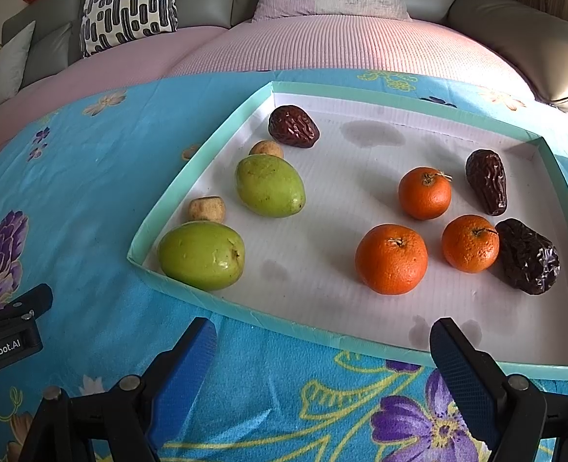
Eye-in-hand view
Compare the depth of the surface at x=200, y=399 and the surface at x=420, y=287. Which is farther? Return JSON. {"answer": "surface at x=420, y=287"}
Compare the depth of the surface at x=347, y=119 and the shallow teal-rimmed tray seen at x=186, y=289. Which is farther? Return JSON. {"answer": "surface at x=347, y=119"}
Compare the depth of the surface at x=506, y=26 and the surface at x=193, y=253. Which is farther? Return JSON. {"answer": "surface at x=506, y=26"}
